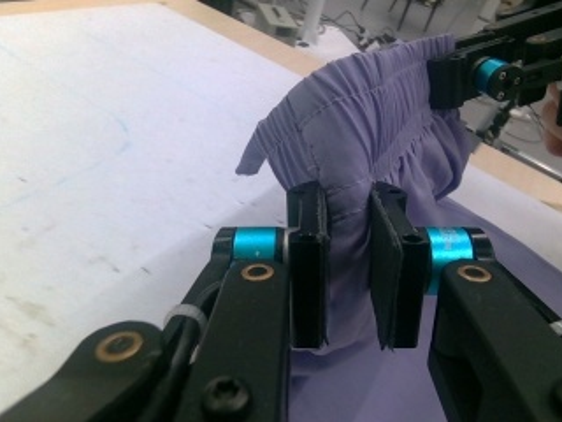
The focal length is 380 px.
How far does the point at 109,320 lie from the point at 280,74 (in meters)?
0.29

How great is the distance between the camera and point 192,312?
71 mm

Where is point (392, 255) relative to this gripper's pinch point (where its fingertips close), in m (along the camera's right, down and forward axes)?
(0.006, 0.002, -0.032)

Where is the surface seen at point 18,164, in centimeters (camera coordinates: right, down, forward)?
(-14.3, -2.5, 21.8)

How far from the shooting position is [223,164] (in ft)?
0.84

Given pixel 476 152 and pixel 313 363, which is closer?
pixel 313 363

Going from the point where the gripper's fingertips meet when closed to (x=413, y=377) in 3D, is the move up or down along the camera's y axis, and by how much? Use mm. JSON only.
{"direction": "down", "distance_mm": 70}

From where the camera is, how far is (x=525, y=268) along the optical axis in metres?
0.25

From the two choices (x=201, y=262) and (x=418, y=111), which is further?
(x=201, y=262)

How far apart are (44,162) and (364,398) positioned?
209mm

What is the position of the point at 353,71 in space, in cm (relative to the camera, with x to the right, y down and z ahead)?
(2.5, -4.7, 12.6)

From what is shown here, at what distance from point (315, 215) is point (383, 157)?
62 millimetres

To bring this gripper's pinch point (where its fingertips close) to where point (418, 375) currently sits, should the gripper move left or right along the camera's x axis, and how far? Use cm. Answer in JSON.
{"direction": "right", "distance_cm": 4.7}

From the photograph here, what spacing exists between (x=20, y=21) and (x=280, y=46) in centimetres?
25.8

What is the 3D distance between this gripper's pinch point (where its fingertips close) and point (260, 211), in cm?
12.4

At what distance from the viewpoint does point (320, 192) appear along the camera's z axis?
0.10 metres

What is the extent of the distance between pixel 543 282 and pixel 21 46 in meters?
0.42

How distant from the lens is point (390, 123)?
145mm

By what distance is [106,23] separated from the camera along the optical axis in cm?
37.5

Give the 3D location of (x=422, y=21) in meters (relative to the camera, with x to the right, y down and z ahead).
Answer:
(1.275, -1.702, 3.330)

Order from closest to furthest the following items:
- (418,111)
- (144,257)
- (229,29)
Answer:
(418,111)
(144,257)
(229,29)

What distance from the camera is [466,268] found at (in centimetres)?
7.0

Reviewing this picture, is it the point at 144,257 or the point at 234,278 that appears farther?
the point at 144,257

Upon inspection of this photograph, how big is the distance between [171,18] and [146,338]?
1.448 feet

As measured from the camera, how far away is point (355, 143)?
117 mm

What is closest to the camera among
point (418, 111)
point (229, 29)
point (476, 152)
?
point (418, 111)

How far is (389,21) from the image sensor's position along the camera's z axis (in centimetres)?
306.6
